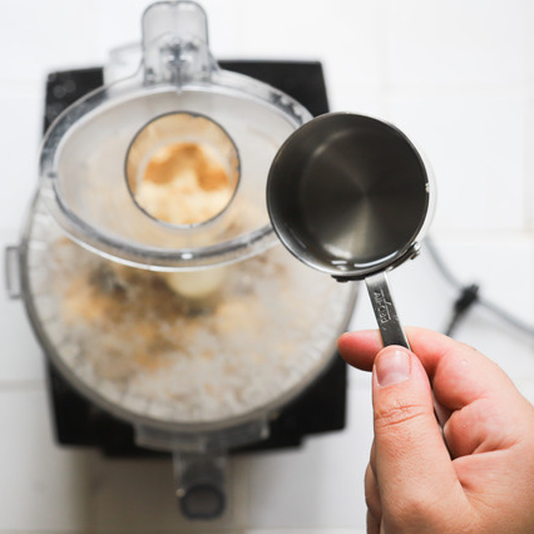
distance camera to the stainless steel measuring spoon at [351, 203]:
12.2 in.
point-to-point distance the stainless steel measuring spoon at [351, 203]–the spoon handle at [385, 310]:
1.6 in.
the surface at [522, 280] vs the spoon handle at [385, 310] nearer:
The spoon handle at [385, 310].
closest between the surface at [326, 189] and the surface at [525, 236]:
The surface at [326, 189].
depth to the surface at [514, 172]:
16.7 in.
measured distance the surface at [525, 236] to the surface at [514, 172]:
1.2 in.
